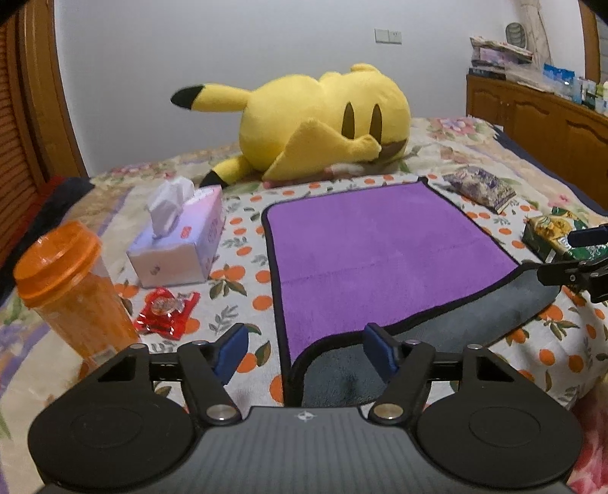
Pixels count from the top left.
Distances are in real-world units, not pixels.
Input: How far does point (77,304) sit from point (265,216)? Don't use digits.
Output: thirty centimetres
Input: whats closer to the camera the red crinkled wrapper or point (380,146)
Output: the red crinkled wrapper
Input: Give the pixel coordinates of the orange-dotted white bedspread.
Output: (243,273)
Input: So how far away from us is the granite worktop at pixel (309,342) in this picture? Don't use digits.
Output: no granite worktop visible
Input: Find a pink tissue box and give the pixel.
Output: (182,243)
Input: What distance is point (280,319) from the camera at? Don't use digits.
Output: twenty-six centimetres
